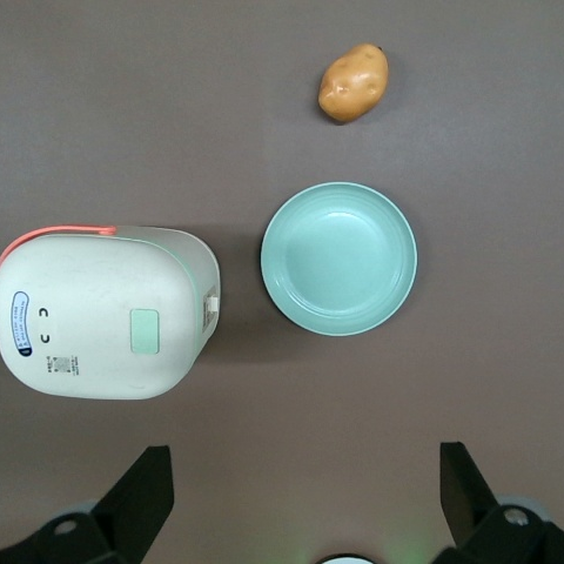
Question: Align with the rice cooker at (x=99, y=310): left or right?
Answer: left

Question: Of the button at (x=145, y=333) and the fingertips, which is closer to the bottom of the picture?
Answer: the fingertips

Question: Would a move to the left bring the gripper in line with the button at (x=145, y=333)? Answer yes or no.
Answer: yes

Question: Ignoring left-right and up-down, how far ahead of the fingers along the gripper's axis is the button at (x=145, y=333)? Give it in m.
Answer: 0.268

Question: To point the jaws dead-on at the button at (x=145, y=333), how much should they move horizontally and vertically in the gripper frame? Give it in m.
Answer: left by 0.175 and down by 0.029

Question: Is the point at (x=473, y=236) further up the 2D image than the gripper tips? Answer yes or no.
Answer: yes

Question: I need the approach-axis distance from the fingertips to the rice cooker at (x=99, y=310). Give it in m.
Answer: 0.265

